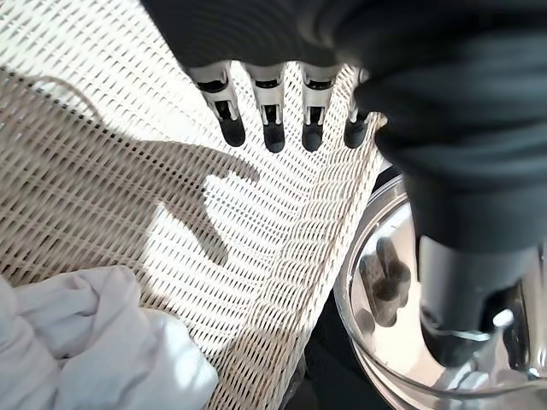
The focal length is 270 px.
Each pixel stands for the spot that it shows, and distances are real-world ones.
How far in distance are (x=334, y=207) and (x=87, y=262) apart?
22.0 cm

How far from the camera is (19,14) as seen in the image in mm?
171

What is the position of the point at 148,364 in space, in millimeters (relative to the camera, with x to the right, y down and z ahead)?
(-87, 96, 178)

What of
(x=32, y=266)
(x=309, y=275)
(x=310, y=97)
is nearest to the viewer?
(x=310, y=97)

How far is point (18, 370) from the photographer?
0.453 ft

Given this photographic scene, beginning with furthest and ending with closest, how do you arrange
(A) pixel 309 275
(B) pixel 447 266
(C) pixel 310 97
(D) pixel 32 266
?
(A) pixel 309 275
(D) pixel 32 266
(C) pixel 310 97
(B) pixel 447 266

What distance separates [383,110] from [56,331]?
208mm

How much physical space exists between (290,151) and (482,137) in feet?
0.820

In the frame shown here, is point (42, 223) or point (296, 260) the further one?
point (296, 260)

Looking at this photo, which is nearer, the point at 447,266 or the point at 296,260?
the point at 447,266

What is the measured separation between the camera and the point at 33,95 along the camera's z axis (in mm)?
179

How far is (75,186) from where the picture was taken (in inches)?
7.68

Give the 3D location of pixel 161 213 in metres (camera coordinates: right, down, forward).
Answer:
(-0.098, -0.006, 0.225)

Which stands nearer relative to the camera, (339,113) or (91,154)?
(91,154)

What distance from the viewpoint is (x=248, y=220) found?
266mm

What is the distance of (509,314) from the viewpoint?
0.078m

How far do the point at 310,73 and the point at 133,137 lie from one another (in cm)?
16.4

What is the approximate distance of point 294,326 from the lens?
0.787 ft

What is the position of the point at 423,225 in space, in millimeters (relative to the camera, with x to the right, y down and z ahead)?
(38, 2, 71)

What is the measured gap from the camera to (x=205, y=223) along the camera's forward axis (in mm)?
244

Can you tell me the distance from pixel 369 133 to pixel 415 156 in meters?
0.267

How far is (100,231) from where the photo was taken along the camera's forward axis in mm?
203

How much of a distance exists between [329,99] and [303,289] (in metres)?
0.174
